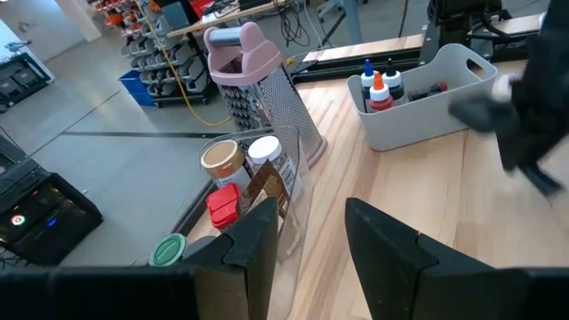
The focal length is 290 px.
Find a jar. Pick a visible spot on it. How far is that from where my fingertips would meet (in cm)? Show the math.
Where the fingertips would meet: pixel (313, 213), depth: about 11.0 cm
Jar: pixel (224, 156), depth: about 40.3 cm
Forward = object depth - fingertip depth = 40.3 - 11.0 = 29.3 cm
Right of the fingertips: about -9.7 cm
Down from the fingertips: about -2.8 cm
Distance = sqrt(forward^2 + right^2 + down^2) = sqrt(29.3^2 + (-9.7)^2 + (-2.8)^2) = 31.0 cm
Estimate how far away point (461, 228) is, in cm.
33.0
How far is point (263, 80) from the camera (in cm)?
40.8
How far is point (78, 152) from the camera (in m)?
3.276
